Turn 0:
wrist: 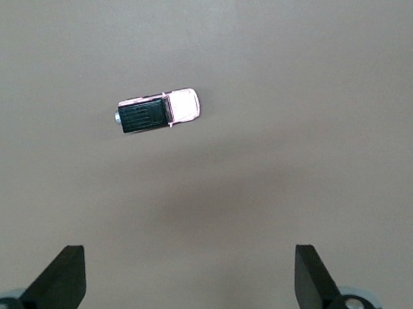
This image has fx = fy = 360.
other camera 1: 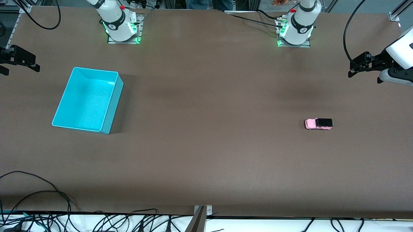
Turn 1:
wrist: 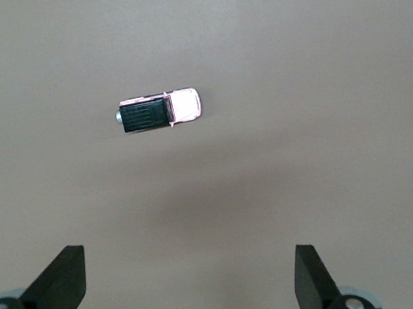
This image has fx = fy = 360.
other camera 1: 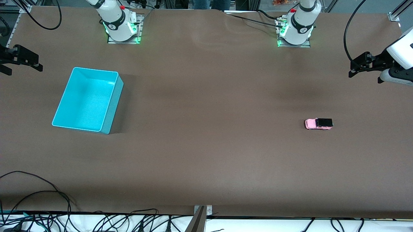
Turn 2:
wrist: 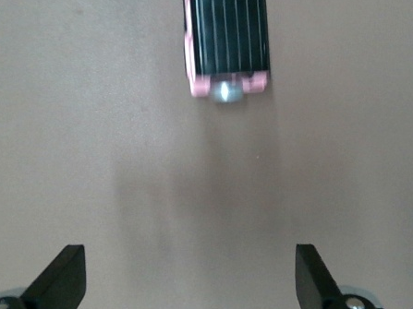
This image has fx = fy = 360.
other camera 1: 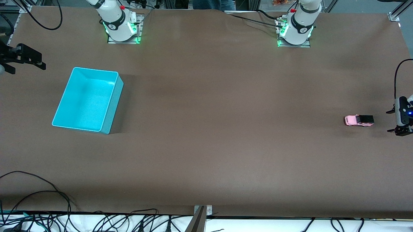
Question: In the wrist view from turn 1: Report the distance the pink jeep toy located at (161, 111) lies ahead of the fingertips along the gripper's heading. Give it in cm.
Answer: 39.7 cm

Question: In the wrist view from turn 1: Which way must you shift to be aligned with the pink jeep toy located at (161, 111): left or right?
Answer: left

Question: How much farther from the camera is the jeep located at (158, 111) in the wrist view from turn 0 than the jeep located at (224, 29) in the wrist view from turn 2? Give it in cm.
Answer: 34.6 cm

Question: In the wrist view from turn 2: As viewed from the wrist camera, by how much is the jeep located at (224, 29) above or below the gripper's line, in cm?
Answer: 10.9 cm up

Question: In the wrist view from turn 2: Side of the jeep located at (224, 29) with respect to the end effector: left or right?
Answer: right

